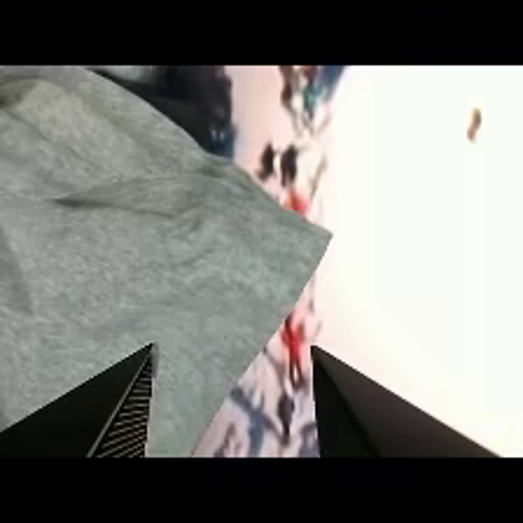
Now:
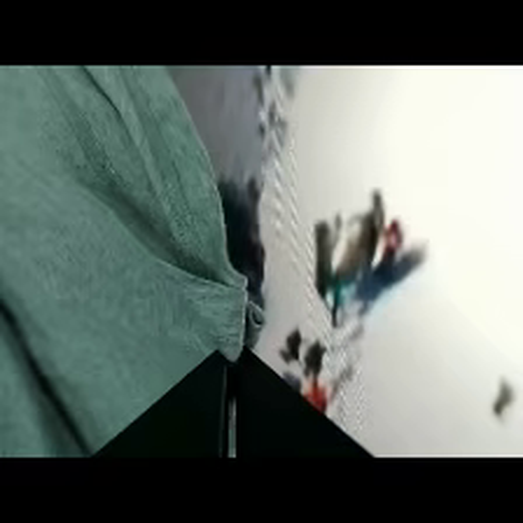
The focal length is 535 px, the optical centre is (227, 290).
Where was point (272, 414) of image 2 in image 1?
on the gripper
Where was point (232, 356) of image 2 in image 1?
on the gripper
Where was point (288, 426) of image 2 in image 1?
on the gripper
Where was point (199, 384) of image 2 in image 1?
on the gripper
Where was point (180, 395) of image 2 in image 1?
on the gripper
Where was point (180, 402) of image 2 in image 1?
on the gripper
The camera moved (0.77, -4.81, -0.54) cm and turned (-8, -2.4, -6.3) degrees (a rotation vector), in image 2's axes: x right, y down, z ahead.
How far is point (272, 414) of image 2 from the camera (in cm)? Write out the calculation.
Same point in image 1: it moves with the camera, so can't triangulate
Depth by eye ~ 11.7 cm
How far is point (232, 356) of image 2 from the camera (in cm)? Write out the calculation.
Same point in image 1: it moves with the camera, so can't triangulate
Depth by eye ~ 15.5 cm
